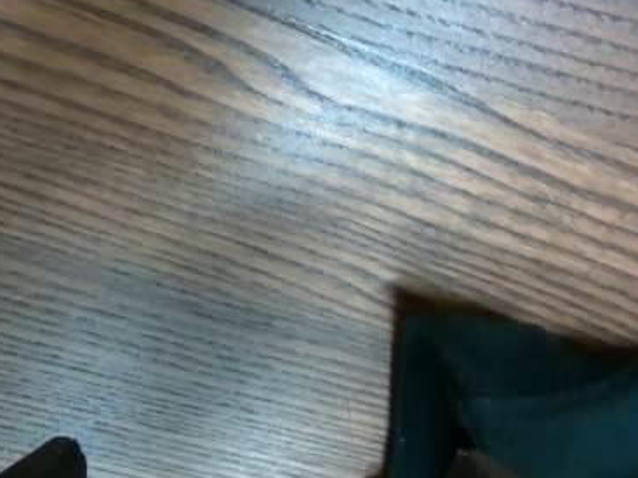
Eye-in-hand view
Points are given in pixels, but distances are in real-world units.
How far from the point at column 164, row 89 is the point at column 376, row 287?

79mm

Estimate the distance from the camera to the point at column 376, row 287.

165mm

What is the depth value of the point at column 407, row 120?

152mm

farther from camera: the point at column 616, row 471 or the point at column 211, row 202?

the point at column 616, row 471

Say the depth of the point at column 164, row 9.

135mm

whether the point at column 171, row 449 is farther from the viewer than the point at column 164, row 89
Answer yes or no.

yes

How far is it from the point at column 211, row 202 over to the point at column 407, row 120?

56mm

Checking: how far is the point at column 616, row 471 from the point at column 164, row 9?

198mm

